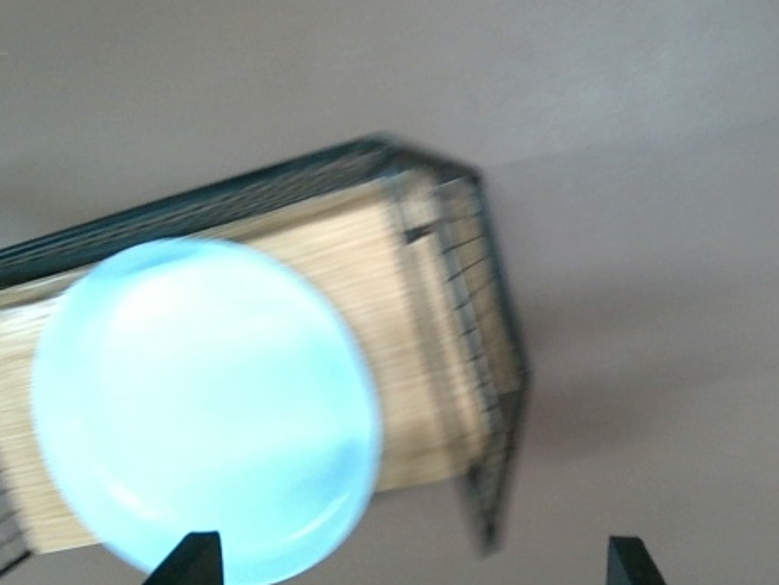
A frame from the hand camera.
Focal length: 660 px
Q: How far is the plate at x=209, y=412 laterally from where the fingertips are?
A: For the plate at x=209, y=412: 123mm to the left.
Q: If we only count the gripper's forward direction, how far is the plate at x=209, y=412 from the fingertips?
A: About 184mm along the axis.
